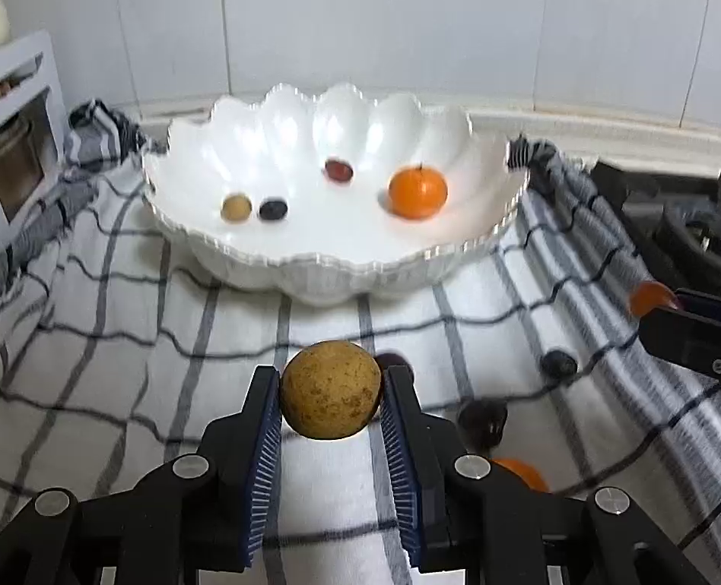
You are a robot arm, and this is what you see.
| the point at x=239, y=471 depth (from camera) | 3in |
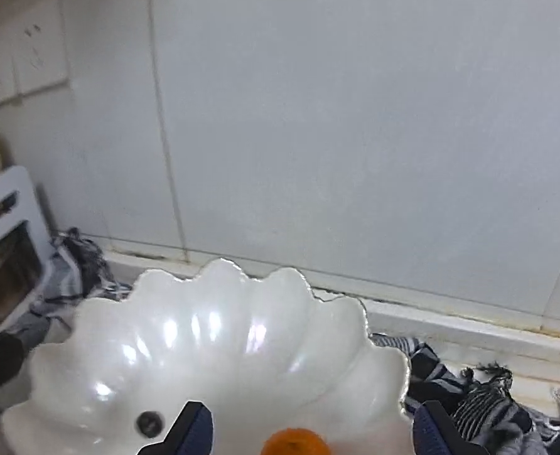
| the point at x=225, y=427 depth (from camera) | 10in |
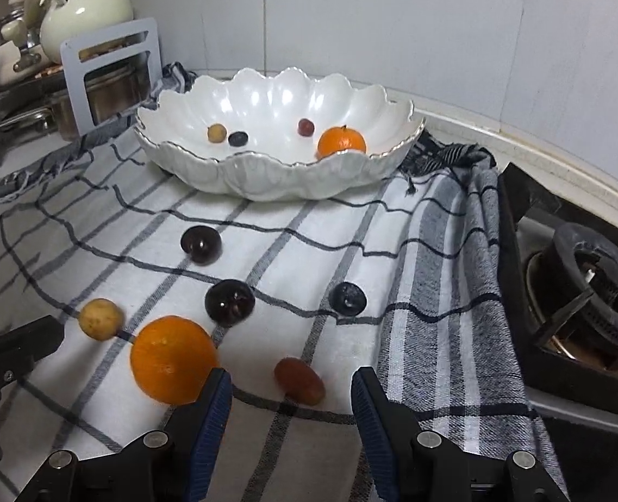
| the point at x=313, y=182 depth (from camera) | 9in |
